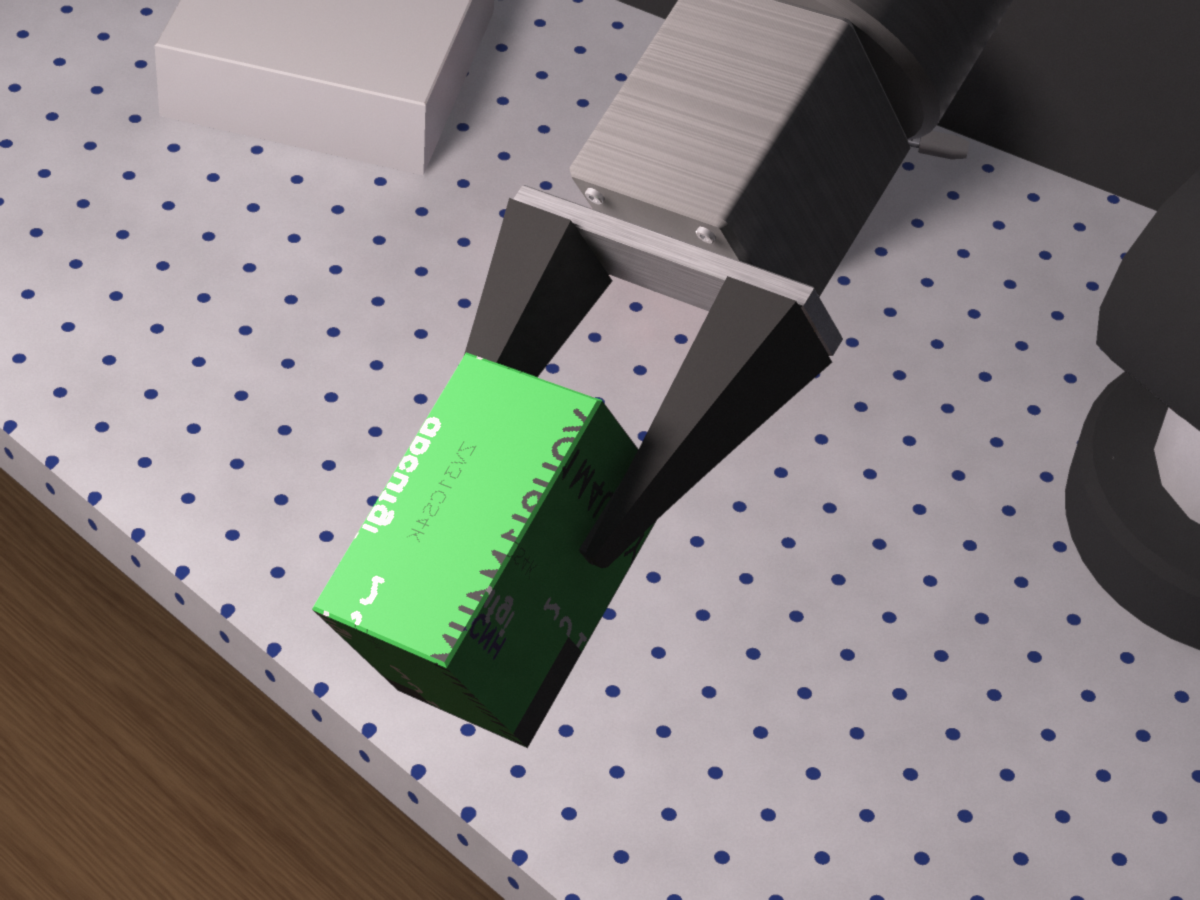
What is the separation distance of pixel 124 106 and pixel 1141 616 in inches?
18.35

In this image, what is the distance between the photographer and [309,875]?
1687 mm

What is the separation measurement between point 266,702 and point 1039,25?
849 mm

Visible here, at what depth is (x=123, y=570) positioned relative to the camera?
1.006 meters

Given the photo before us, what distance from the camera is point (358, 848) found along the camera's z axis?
5.585 ft

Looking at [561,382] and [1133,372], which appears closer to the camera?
[1133,372]

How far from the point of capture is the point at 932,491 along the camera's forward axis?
102.3cm

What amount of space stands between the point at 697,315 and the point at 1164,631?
224 millimetres

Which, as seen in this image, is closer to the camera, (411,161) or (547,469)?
(547,469)

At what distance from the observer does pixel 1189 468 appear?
3.172 feet

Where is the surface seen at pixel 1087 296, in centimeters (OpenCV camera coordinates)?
(19.7, -6.2, 109.7)

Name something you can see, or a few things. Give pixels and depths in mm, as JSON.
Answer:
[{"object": "box", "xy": [487, 550], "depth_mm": 621}]

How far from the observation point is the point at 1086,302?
3.590 ft

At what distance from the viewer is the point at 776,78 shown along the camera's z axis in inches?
25.67

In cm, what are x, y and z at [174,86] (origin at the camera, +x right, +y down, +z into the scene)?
(-17.4, -14.9, 111.2)

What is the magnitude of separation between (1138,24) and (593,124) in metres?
0.228

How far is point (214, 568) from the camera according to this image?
975 mm
